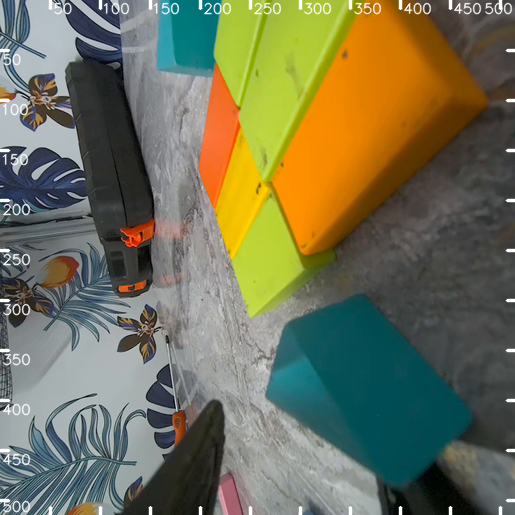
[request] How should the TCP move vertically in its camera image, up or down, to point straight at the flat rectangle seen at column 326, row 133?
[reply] up
